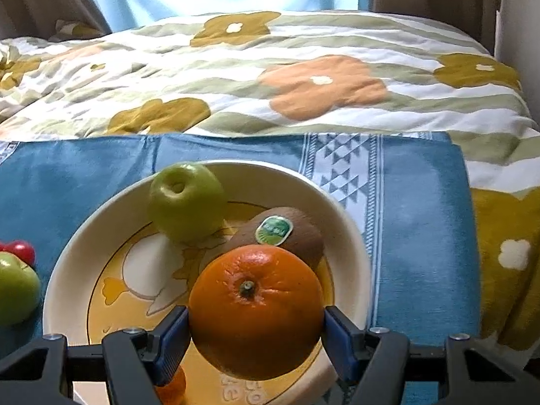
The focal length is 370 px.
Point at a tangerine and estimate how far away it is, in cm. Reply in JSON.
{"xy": [254, 304], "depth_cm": 12.2}
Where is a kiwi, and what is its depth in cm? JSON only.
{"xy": [304, 241], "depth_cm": 21.0}
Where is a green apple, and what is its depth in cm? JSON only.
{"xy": [7, 286], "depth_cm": 21.7}
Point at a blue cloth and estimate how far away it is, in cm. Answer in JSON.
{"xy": [406, 194], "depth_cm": 26.6}
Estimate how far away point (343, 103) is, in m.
0.717
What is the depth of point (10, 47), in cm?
119.6
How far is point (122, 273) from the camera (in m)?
0.256
